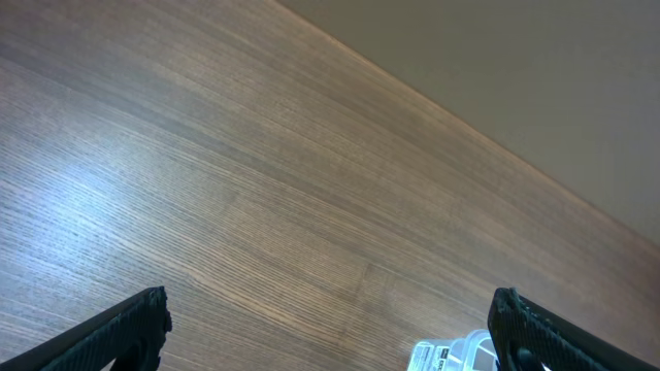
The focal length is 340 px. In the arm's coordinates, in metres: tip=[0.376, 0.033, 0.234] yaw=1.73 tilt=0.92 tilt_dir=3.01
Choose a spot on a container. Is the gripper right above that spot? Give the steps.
Container: pixel (459, 355)
Going straight down, the gripper lands at: (231, 321)
Error right in the image ≈ 0.183 m
Error up in the image ≈ -0.025 m
Image right, in the arm's axes = (cos(yaw), sin(yaw)) = (cos(1.73), sin(1.73)) = (-0.159, 0.987)
Image up, in the arm's axes = (-sin(yaw), cos(yaw)) = (-0.987, -0.159)
Move = error right · image right + error up · image up = 0.183 · (-0.159, 0.987) + (-0.025) · (-0.987, -0.159) = (-0.004, 0.185) m
Target = tip + move = (0.376, 0.033) + (-0.004, 0.185) = (0.372, 0.218) m
Length of the move = √((-0.004)² + 0.185²) = 0.185 m
Lined up (within 0.02 m)? 0.185 ≥ 0.02, so no
